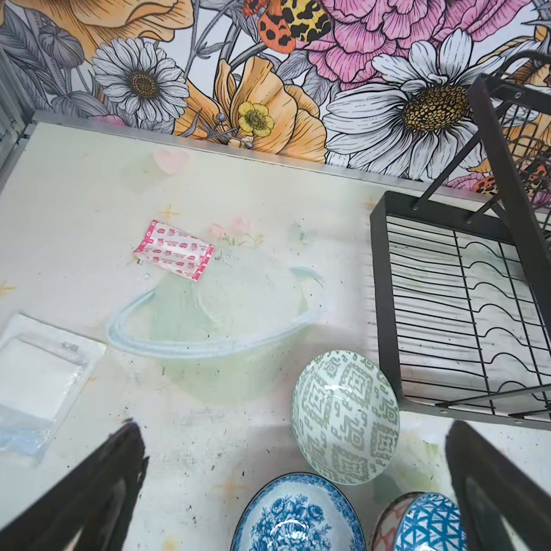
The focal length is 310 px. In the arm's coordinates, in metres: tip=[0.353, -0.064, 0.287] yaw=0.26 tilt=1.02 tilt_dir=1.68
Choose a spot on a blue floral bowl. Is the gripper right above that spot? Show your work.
Blue floral bowl: pixel (300, 515)
Where the gripper would land: (233, 459)
Offset right in the image ≈ 0.069 m
Offset up in the image ≈ -0.045 m
Image right, in the arm's axes = (cos(yaw), sin(yaw)) = (cos(0.26), sin(0.26)) = (0.966, 0.257)
Image up, in the arm's axes = (-sin(yaw), cos(yaw)) = (-0.257, 0.966)
Move = offset right * image right + offset up * image up = 0.069 * (0.966, 0.257) + (-0.045) * (-0.257, 0.966) = (0.078, -0.026) m
Target = tip + move = (0.353, -0.064) + (0.078, -0.026) = (0.431, -0.090) m
Distance to move = sqrt(0.078^2 + (-0.026)^2) = 0.082 m
Lined up (within 0.02 m)? 0.082 >= 0.02, so no
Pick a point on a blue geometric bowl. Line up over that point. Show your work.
Blue geometric bowl: pixel (431, 529)
Where the gripper would land: (233, 459)
Offset right in the image ≈ 0.166 m
Offset up in the image ≈ -0.050 m
Image right, in the arm's axes = (cos(yaw), sin(yaw)) = (cos(0.26), sin(0.26)) = (0.966, 0.257)
Image up, in the arm's axes = (-sin(yaw), cos(yaw)) = (-0.257, 0.966)
Move = offset right * image right + offset up * image up = 0.166 * (0.966, 0.257) + (-0.050) * (-0.257, 0.966) = (0.173, -0.006) m
Target = tip + move = (0.353, -0.064) + (0.173, -0.006) = (0.526, -0.070) m
Distance to move = sqrt(0.173^2 + (-0.006)^2) = 0.173 m
Lined up before the move (within 0.02 m)? 0.173 >= 0.02, so no
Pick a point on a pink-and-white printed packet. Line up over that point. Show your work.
Pink-and-white printed packet: pixel (171, 249)
Where the gripper would land: (233, 459)
Offset right in the image ≈ -0.101 m
Offset up in the image ≈ 0.226 m
Image right, in the arm's axes = (cos(yaw), sin(yaw)) = (cos(0.26), sin(0.26)) = (0.966, 0.257)
Image up, in the arm's axes = (-sin(yaw), cos(yaw)) = (-0.257, 0.966)
Move = offset right * image right + offset up * image up = -0.101 * (0.966, 0.257) + 0.226 * (-0.257, 0.966) = (-0.156, 0.192) m
Target = tip + move = (0.353, -0.064) + (-0.156, 0.192) = (0.197, 0.128) m
Distance to move = sqrt((-0.156)^2 + 0.192^2) = 0.247 m
Lined up before the move (within 0.02 m)? 0.247 >= 0.02, so no
